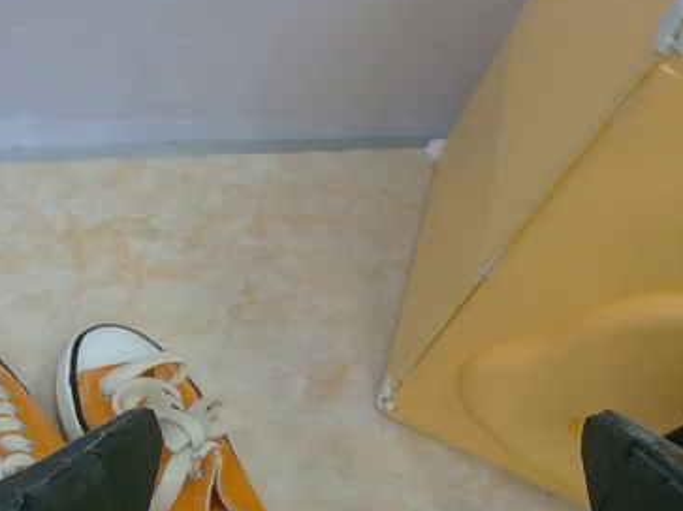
What's the depth of pixel (286, 399) in this frame? [mm] Leave out the unit. Answer: 545
Q: distance between pixel (354, 329) and pixel (249, 340)? [mm] Leave out the unit. Answer: 94
I want to know how far pixel (405, 203) is from the camera. [mm] Leave out the unit. Answer: 747
how far away is pixel (493, 301) from the camera in this shot
[mm] Leave out the unit. Answer: 451
Work out how far pixel (493, 301) is from pixel (492, 92). [mm] Leave out the unit. Answer: 278
